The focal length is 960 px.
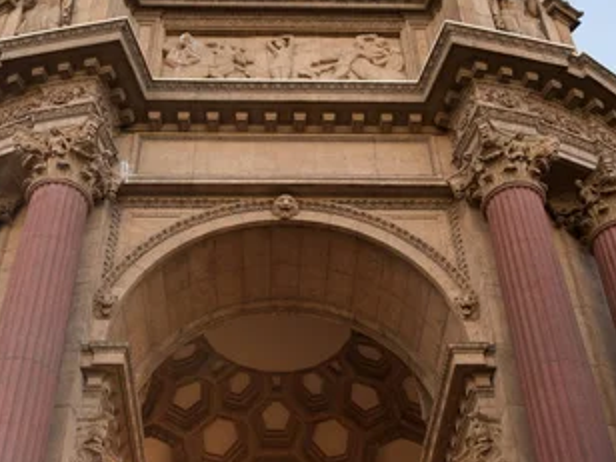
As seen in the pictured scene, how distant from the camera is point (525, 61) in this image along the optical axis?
62.7ft

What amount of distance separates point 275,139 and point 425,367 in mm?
5533

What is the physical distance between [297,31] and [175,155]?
4.89 m

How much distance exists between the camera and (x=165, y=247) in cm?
1789

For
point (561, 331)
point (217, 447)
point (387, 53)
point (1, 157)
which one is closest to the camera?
point (561, 331)

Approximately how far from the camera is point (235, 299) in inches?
784

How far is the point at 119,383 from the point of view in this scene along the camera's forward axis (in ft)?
52.4

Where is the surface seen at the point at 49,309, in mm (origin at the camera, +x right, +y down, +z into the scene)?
(-4106, 1234, 15056)

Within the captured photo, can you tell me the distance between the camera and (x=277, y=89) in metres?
19.7

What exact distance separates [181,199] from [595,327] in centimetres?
804

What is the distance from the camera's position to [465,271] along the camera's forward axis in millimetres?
17582

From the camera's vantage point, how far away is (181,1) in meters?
22.4

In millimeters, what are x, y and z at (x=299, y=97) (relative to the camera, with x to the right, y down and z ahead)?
(-187, -2699, 19637)

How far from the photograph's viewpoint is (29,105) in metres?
18.7

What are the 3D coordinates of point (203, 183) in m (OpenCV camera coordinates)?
(-2.03, -0.92, 18.59)

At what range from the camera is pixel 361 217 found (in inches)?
730

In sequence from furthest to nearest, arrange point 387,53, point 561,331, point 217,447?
point 217,447, point 387,53, point 561,331

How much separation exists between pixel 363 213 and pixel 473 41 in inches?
155

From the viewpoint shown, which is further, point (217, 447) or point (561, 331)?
point (217, 447)

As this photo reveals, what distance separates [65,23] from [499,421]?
12207 mm

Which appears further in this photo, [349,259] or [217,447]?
[217,447]

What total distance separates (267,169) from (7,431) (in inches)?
312
